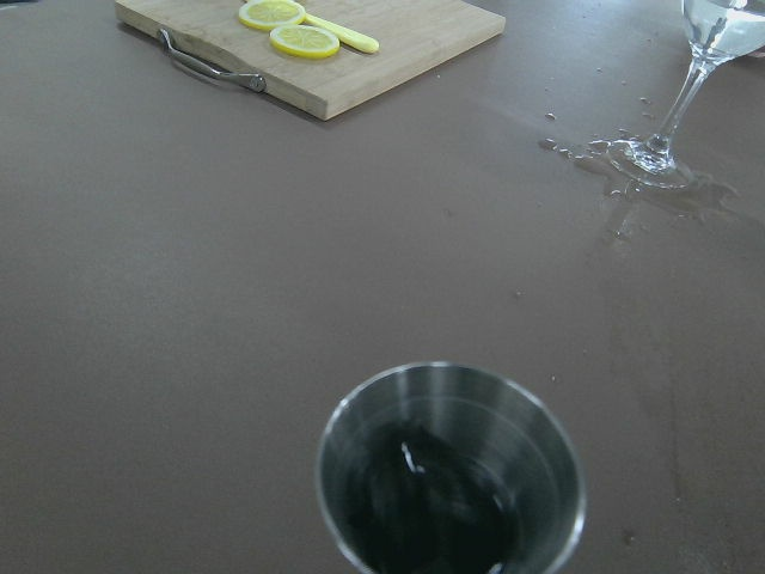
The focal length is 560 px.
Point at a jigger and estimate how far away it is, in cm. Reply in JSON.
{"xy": [466, 417], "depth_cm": 19.3}
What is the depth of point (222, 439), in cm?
22.3
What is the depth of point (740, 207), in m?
0.43
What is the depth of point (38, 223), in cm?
29.5
